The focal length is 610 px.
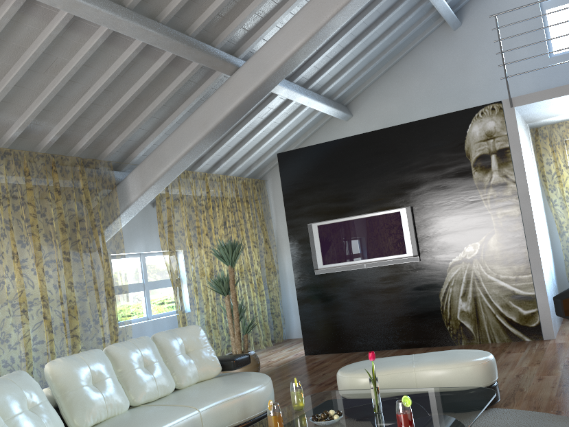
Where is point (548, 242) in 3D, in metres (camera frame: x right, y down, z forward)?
(3.27, 0.36, 7.49)

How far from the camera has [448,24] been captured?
823 cm

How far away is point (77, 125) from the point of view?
6.16 metres

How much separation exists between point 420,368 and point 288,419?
1.18 metres

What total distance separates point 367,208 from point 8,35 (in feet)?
14.0

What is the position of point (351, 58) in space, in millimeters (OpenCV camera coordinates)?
(902, -2074, 8129)

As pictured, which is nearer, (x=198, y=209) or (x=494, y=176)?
(x=494, y=176)

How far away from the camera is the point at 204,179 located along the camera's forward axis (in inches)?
582

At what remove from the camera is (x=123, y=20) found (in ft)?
15.9

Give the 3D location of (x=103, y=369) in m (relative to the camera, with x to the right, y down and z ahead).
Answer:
(-1.10, 0.95, 3.74)

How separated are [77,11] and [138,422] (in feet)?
9.67

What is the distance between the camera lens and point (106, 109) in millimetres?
6186

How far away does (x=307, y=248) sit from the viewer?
7.68 metres

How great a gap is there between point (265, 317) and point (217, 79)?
14.5 metres

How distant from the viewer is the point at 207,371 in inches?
178

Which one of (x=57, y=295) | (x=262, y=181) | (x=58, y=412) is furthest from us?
(x=262, y=181)

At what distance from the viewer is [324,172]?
7579mm

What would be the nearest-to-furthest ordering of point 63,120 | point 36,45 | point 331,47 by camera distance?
point 36,45
point 63,120
point 331,47

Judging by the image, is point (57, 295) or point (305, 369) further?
point (57, 295)

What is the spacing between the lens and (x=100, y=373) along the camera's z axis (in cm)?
370

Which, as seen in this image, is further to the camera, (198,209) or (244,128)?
(198,209)

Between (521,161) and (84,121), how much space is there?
15.1ft

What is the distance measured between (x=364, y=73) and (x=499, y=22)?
1.94 metres
